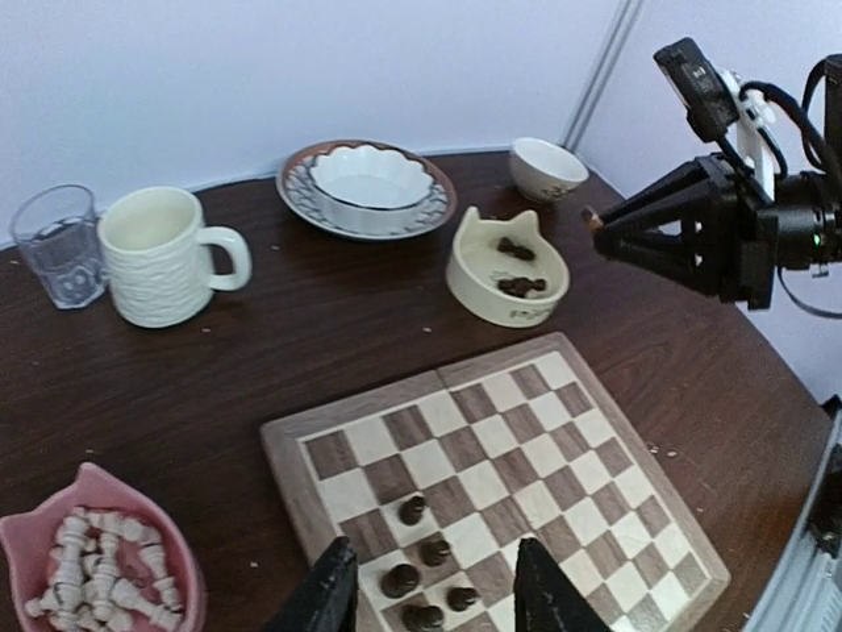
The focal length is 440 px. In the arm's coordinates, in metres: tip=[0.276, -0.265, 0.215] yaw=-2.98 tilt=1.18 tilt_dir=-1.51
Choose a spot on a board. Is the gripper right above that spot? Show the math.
Board: at (516, 447)
Going straight down, the gripper lands at: (361, 622)
Offset right in the picture ≈ 0.103 m
Offset up in the picture ≈ 0.131 m
Picture right, in the arm's axes = (cos(yaw), sin(yaw)) = (cos(-2.98), sin(-2.98)) = (-0.987, -0.161)
Picture up, in the arm's axes = (-sin(yaw), cos(yaw)) = (0.161, -0.987)
Move = offset right · picture right + offset up · picture up = 0.103 · (-0.987, -0.161) + 0.131 · (0.161, -0.987) = (-0.081, -0.146) m
Goal = tip + move = (0.276, -0.265) + (-0.081, -0.146) = (0.195, -0.411) m
Length of the move = √((-0.081)² + (-0.146)²) = 0.167 m
Lined up (within 0.02 m)? 0.167 ≥ 0.02, so no
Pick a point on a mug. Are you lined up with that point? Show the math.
Mug: at (153, 233)
Going straight down, the gripper lands at: (361, 622)
Offset right in the picture ≈ -0.231 m
Offset up in the picture ≈ 0.271 m
Picture right, in the arm's axes = (cos(yaw), sin(yaw)) = (cos(-2.98), sin(-2.98)) = (-0.987, -0.161)
Picture up, in the arm's axes = (-sin(yaw), cos(yaw)) = (0.161, -0.987)
Move = offset right · picture right + offset up · picture up = -0.231 · (-0.987, -0.161) + 0.271 · (0.161, -0.987) = (0.272, -0.230) m
Goal = tip + move = (0.276, -0.265) + (0.272, -0.230) = (0.548, -0.495) m
Length of the move = √(0.272² + (-0.230)²) = 0.356 m
Lined up (within 0.02 m)? 0.356 ≥ 0.02, so no
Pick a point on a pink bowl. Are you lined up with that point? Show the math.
Pink bowl: at (98, 486)
Going straight down, the gripper lands at: (361, 622)
Offset right in the picture ≈ -0.174 m
Offset up in the picture ≈ 0.044 m
Picture right, in the arm's axes = (cos(yaw), sin(yaw)) = (cos(-2.98), sin(-2.98)) = (-0.987, -0.161)
Picture up, in the arm's axes = (-sin(yaw), cos(yaw)) = (0.161, -0.987)
Move = offset right · picture right + offset up · picture up = -0.174 · (-0.987, -0.161) + 0.044 · (0.161, -0.987) = (0.179, -0.015) m
Goal = tip + move = (0.276, -0.265) + (0.179, -0.015) = (0.455, -0.280) m
Length of the move = √(0.179² + (-0.015)²) = 0.180 m
Lined up (within 0.02 m)? 0.180 ≥ 0.02, so no
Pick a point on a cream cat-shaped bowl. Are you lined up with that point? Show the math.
Cream cat-shaped bowl: at (471, 282)
Going straight down, the gripper lands at: (361, 622)
Offset right in the picture ≈ 0.072 m
Offset up in the picture ≈ 0.294 m
Picture right, in the arm's axes = (cos(yaw), sin(yaw)) = (cos(-2.98), sin(-2.98)) = (-0.987, -0.161)
Picture up, in the arm's axes = (-sin(yaw), cos(yaw)) = (0.161, -0.987)
Move = offset right · picture right + offset up · picture up = 0.072 · (-0.987, -0.161) + 0.294 · (0.161, -0.987) = (-0.024, -0.302) m
Goal = tip + move = (0.276, -0.265) + (-0.024, -0.302) = (0.252, -0.567) m
Length of the move = √((-0.024)² + (-0.302)²) = 0.303 m
Lined up (within 0.02 m)? 0.303 ≥ 0.02, so no
